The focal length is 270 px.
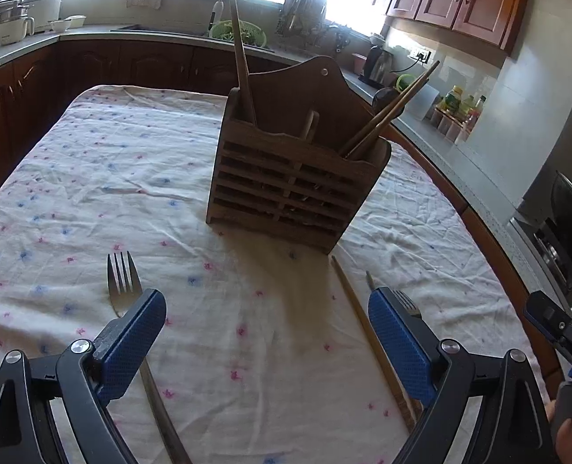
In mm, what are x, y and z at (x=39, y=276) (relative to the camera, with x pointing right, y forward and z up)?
(-207, 159, -43)

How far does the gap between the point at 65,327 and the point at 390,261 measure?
352 mm

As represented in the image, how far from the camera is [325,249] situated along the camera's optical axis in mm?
305

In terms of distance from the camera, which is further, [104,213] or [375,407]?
[104,213]

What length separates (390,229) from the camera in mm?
386

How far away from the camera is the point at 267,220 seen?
27.5cm

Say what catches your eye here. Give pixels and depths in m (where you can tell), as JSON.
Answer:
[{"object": "slatted wooden utensil holder", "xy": [295, 186], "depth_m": 0.246}, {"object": "steel fork", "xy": [144, 361]}]

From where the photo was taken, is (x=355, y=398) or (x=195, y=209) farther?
(x=195, y=209)

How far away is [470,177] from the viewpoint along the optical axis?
63.6cm

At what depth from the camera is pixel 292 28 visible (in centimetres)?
122.8

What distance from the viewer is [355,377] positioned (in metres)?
0.207

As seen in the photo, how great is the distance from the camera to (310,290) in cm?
26.1

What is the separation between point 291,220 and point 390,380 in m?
0.189

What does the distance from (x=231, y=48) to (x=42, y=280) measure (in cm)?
117.3

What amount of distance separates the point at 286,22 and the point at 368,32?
2.555ft

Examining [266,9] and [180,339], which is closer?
[180,339]

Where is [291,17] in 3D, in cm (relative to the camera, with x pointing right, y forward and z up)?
(6.1, 117.9, 119.6)

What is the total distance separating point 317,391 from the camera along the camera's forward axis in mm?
189
